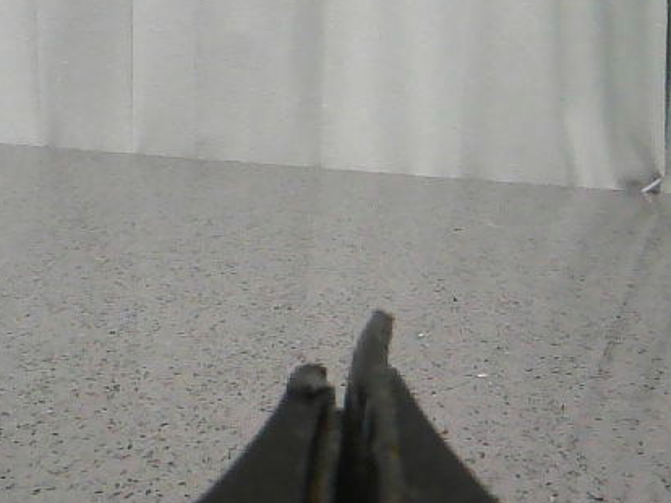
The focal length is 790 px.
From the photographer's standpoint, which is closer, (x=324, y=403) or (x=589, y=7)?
(x=324, y=403)

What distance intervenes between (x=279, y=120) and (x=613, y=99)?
0.321 m

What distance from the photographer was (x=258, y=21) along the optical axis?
0.738m

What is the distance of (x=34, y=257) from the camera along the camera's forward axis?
49.5cm

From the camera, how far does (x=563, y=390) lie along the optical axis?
0.371 m

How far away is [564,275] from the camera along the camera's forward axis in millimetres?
528

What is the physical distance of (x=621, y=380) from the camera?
0.383 meters

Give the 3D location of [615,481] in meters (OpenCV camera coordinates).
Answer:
(0.106, 0.087, 0.302)

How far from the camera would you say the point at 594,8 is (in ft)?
2.379

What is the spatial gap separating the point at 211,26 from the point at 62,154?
0.613ft

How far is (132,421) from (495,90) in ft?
1.773

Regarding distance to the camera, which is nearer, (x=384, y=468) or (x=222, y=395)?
(x=384, y=468)

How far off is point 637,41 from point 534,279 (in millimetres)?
337

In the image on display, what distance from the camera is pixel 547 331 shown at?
1.424 ft

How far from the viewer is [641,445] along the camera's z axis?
327 millimetres

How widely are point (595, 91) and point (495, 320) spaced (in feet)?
1.289

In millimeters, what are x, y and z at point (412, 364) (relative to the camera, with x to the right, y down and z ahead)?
(38, 55, 386)

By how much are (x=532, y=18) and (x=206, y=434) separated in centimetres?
55.6

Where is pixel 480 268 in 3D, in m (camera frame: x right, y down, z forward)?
(0.097, 0.011, 0.531)

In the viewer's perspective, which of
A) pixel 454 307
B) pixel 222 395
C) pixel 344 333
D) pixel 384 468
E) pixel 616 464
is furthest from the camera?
pixel 454 307

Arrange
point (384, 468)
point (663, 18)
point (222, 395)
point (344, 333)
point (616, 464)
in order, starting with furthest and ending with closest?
1. point (663, 18)
2. point (344, 333)
3. point (222, 395)
4. point (616, 464)
5. point (384, 468)

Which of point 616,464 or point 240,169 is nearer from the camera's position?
point 616,464

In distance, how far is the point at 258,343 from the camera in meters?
0.397
